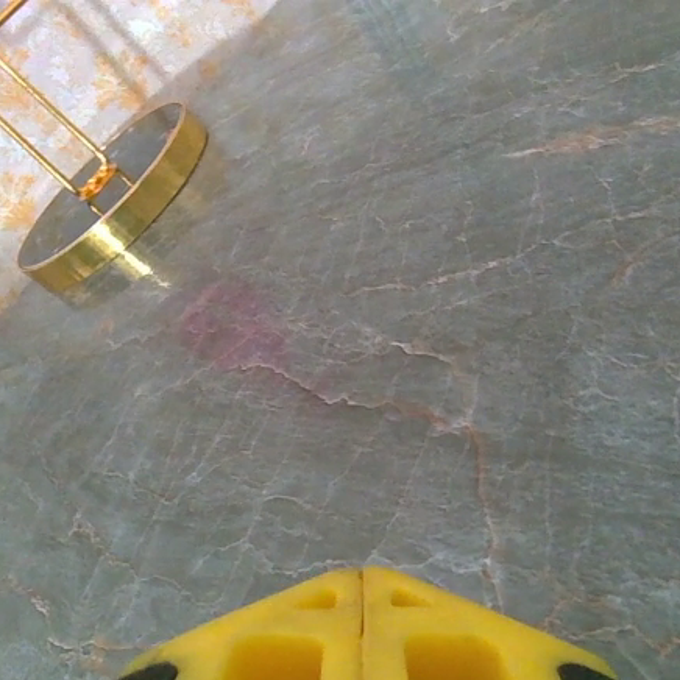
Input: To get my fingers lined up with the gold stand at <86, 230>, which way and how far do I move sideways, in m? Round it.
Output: 0.16 m left.
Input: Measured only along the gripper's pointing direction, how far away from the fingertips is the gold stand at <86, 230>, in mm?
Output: 288 mm.
